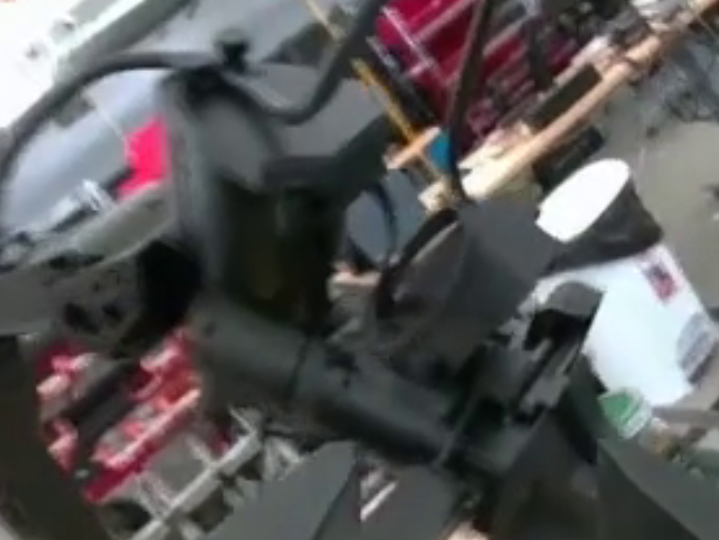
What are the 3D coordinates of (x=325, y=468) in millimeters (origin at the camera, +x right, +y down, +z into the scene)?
(-4, 23, 94)

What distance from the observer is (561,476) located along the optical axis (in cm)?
28.4

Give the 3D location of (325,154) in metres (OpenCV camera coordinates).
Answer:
(-0.010, -0.036, 0.269)

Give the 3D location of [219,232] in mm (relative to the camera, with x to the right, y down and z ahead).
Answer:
(-47, -12, 285)

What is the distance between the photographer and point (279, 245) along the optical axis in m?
0.282

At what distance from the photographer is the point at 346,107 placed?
0.286 m

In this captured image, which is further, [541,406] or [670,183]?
[670,183]

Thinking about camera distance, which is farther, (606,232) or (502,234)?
(606,232)

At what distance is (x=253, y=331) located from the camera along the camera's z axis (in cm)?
30.9

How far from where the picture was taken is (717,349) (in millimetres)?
2394

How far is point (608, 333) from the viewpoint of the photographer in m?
2.276

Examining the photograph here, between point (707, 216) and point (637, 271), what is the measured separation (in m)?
1.171

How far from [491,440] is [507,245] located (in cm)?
6.5

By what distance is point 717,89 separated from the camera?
2.949 m

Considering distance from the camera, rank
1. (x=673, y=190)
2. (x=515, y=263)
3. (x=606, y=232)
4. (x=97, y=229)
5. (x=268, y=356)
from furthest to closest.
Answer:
(x=673, y=190) → (x=606, y=232) → (x=97, y=229) → (x=268, y=356) → (x=515, y=263)

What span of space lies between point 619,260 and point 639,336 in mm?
228

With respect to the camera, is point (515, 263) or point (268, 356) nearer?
point (515, 263)

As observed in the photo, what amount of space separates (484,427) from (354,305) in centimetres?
6.6

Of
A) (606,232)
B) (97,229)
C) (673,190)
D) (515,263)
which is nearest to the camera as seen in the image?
(515,263)

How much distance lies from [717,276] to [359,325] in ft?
9.042

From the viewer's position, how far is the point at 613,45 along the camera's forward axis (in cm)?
272.0

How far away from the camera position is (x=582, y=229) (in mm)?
2149

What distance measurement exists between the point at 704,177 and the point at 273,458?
231.0cm
